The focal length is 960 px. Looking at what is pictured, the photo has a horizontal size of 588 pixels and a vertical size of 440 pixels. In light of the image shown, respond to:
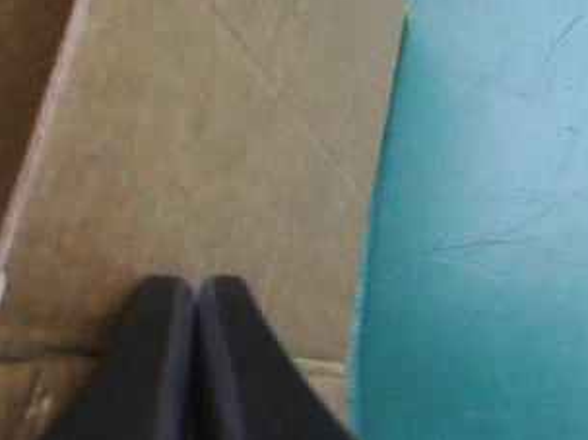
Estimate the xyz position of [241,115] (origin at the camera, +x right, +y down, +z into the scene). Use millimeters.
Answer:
(-8, -16, 147)

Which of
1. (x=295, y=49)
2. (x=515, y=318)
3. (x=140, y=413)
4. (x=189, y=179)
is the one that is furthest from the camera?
(x=515, y=318)

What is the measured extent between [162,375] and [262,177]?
7.2 cm

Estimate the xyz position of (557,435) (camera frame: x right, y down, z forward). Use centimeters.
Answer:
(6.5, 5.2, 25.9)

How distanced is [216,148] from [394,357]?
0.143 m

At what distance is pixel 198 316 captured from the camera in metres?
0.109

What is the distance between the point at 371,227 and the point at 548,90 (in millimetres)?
60

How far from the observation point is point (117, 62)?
106 mm

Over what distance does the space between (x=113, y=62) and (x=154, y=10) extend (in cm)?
1.1

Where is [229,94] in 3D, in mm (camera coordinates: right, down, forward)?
(-9, -19, 141)

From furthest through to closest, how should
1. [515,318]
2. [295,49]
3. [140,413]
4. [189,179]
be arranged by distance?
1. [515,318]
2. [295,49]
3. [189,179]
4. [140,413]

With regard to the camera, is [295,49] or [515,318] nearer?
[295,49]

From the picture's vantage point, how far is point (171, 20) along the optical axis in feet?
0.386

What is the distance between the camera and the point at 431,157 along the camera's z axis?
27.0 centimetres

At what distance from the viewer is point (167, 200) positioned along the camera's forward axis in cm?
12.5

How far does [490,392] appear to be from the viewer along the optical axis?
0.263 meters

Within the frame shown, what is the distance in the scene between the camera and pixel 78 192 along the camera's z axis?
10.3cm

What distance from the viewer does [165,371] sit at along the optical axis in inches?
3.76

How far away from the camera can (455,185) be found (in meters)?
0.268

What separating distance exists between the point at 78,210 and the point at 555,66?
0.191 metres

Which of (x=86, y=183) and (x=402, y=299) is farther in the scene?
(x=402, y=299)

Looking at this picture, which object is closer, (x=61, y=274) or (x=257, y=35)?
(x=61, y=274)
